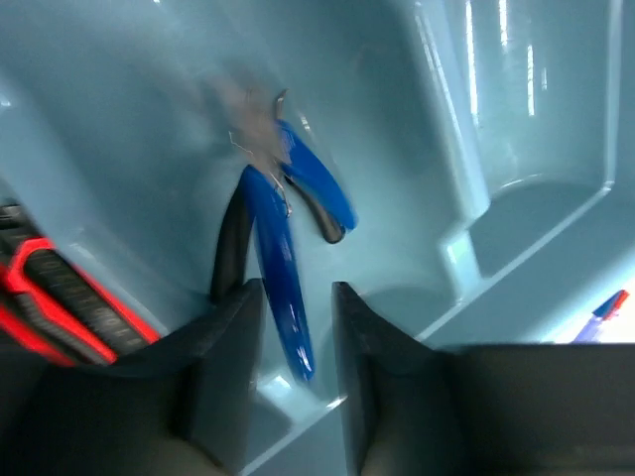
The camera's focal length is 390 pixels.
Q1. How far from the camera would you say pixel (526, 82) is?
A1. Around 8.4in.

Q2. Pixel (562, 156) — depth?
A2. Around 9.3in.

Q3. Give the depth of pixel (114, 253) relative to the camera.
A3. Around 4.3in.

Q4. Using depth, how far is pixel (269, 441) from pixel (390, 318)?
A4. Around 3.9in.

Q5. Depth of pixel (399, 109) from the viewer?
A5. Around 5.8in.

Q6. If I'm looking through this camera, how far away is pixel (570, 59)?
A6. Around 7.8in.

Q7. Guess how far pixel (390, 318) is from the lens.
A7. Around 9.4in.

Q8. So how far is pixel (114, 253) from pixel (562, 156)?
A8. Around 9.9in.

